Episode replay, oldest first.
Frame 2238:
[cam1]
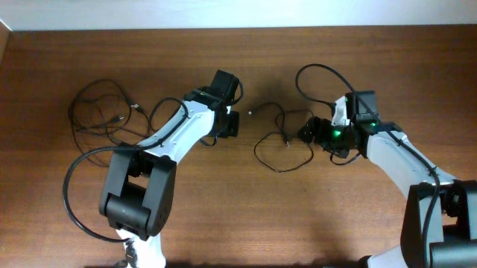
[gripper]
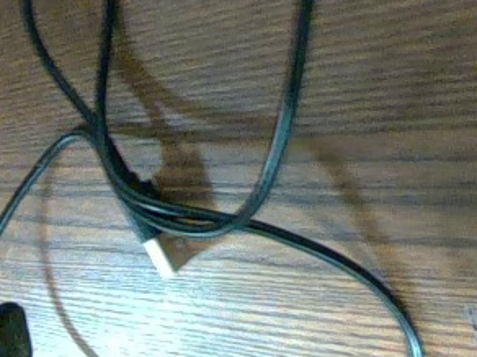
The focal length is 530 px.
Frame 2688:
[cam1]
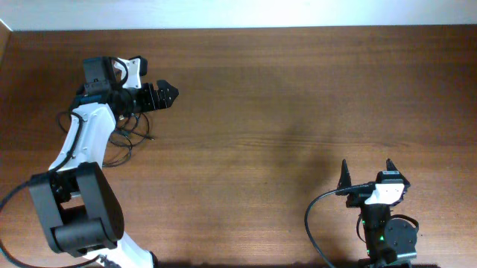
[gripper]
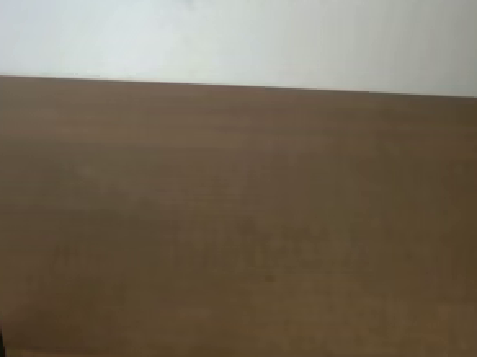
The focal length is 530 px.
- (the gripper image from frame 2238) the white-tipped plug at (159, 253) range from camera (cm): 16.6
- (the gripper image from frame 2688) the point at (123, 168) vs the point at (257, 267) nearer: point at (257, 267)
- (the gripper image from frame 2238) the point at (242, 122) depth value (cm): 14.6
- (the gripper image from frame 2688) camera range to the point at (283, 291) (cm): 34.2
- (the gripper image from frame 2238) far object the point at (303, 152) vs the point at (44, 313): point at (44, 313)
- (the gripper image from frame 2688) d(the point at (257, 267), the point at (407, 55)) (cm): 36.4
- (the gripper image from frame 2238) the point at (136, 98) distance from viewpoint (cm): 16.6
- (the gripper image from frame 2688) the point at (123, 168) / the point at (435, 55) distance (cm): 38.0
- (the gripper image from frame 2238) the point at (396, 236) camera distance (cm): 12.9
